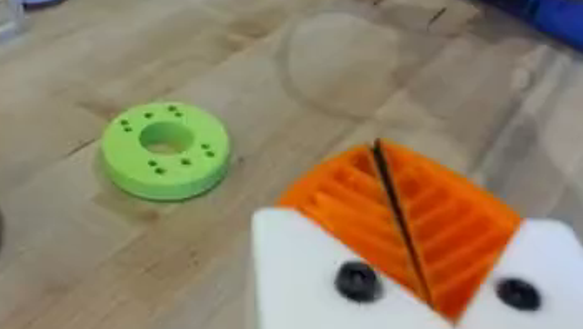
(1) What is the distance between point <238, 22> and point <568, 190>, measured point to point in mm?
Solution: About 322 mm
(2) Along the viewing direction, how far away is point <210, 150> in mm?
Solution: About 408 mm
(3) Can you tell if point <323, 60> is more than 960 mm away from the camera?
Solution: Nope
